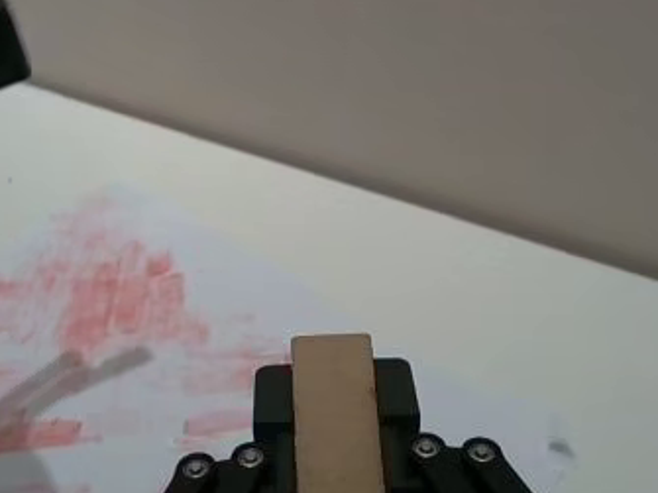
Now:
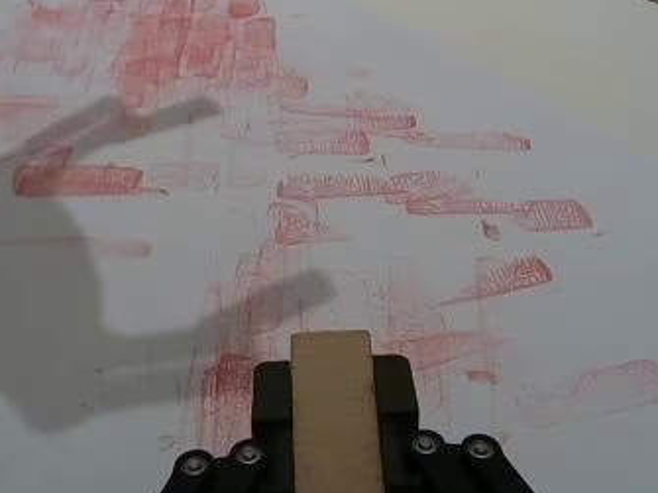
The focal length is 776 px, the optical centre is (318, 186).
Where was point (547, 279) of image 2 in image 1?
hidden
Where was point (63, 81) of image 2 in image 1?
[17, 347]
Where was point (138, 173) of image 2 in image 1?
[78, 424]
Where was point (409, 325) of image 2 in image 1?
out of view
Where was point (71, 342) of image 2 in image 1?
out of view
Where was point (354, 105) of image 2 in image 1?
[244, 347]
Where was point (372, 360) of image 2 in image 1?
on the gripper
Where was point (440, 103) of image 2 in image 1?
hidden
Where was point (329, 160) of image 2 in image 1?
[224, 397]
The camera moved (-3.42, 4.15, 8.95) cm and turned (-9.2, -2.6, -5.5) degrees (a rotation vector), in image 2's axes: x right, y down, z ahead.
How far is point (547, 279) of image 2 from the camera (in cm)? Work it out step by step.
Match in image 1: hidden, so can't triangulate
Depth ≈ 22.4 cm
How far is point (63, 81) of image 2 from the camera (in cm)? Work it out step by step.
Match in image 1: (17, 347)
Lens distortion: small
Corrected for the turn = (17, 347) rotated by (9.2, 2.6, 5.5) degrees = (54, 192)
Parallax in y = 192 − 81 = 111 px
Pixels from centre = 192 − 186 = 6 px
Depth = (focal length × move down − pixels from centre × move ahead) / parallax = (776 × 4.15 − 6 × 8.95) / 111 = (3220.4 − 53.7) / 111 = 3166.7 / 111 = 28.5 cm
